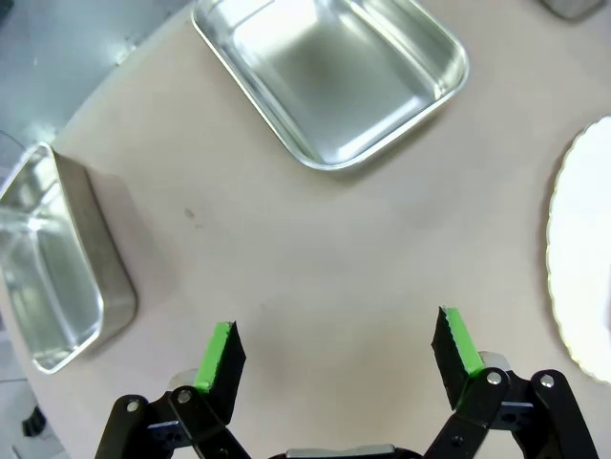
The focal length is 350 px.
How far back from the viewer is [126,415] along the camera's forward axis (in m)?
0.082

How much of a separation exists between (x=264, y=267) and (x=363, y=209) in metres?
0.080

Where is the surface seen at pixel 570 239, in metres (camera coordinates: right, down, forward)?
(0.188, 0.004, 0.195)

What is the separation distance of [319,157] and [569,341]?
22.7 cm

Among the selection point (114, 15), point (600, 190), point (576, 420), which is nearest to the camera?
point (576, 420)

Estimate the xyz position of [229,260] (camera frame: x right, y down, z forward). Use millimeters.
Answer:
(-56, 19, 251)

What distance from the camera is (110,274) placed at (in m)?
0.235

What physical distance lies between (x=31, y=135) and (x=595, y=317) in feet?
7.318

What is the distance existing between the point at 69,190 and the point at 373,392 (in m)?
0.280

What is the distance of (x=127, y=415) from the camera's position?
82 mm

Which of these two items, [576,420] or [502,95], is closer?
[576,420]

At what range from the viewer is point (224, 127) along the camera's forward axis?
258 mm

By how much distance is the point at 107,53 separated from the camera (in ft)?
4.635

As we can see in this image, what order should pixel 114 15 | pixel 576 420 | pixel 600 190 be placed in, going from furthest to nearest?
pixel 114 15 → pixel 600 190 → pixel 576 420

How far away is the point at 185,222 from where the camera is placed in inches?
10.20

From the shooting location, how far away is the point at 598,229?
0.633ft

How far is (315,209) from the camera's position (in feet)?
0.793

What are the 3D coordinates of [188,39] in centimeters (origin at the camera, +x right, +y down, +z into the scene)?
(-10.7, -17.8, 27.0)

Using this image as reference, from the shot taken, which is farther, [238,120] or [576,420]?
[238,120]

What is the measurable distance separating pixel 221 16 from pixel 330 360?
272mm

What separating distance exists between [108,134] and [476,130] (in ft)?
1.034

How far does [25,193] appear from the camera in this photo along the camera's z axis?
0.880 ft

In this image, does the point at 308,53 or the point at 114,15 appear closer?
the point at 308,53
